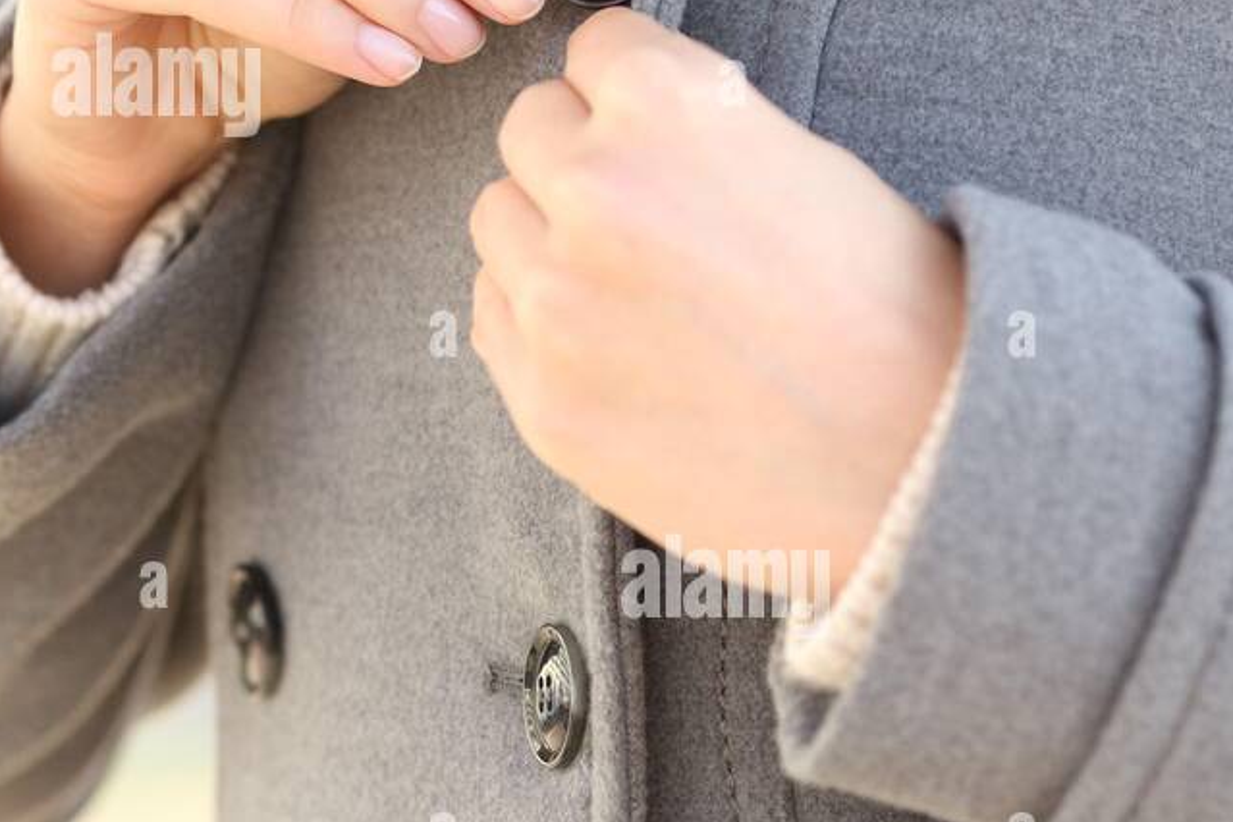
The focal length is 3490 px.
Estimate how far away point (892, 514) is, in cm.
60.4
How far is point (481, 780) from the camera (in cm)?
72.9
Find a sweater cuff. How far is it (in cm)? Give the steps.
Pixel: (873, 572)
Opposite edges: (809, 687), (965, 354)
Apparent span = √((965 - 809)² + (687 - 354)²) = 368 px
Physical span ≈ 6.4 cm
Depth = focal length × physical span / apparent span = 3490 × 6.4 / 368 = 60.7 cm
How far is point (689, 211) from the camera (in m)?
0.62
